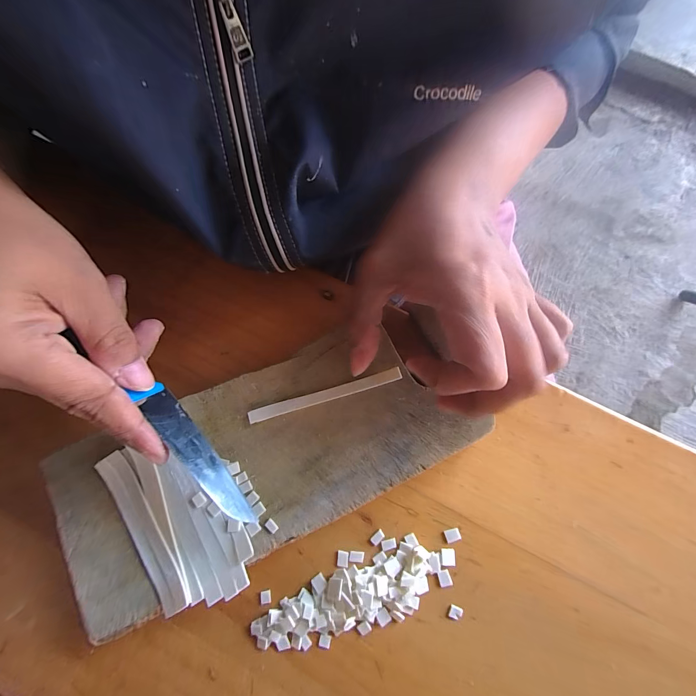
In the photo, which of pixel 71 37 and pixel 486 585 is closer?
pixel 71 37

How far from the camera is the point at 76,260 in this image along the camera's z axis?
152 millimetres

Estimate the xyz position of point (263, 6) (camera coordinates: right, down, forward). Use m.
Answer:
(-0.038, -0.155, 0.148)

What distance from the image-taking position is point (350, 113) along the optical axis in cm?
17.3

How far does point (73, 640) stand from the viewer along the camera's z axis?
0.615 ft

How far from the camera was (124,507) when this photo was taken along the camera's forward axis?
0.18 meters

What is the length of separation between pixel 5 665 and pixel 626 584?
35.6cm

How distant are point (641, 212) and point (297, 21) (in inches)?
52.81

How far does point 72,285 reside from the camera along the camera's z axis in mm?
147

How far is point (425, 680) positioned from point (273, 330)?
0.721 feet

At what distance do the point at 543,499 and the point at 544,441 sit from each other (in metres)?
0.03

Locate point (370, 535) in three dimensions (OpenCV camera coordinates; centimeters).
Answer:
(1.3, 11.2, 19.5)

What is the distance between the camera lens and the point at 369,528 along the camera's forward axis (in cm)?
19.6

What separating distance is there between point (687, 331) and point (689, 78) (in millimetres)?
836

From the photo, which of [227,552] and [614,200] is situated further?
[614,200]

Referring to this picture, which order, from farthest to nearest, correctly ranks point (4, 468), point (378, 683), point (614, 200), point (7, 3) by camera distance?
point (614, 200), point (4, 468), point (378, 683), point (7, 3)

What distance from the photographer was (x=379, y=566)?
0.615 feet

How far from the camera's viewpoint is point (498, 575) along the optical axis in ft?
0.62

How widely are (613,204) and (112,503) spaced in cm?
143.3

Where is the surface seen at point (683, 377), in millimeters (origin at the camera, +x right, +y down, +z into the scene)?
(959, 85, 937)

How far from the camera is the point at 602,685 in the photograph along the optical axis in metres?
0.18

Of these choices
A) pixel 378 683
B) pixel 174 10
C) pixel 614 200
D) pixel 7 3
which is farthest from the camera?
pixel 614 200

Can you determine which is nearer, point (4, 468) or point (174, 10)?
point (174, 10)
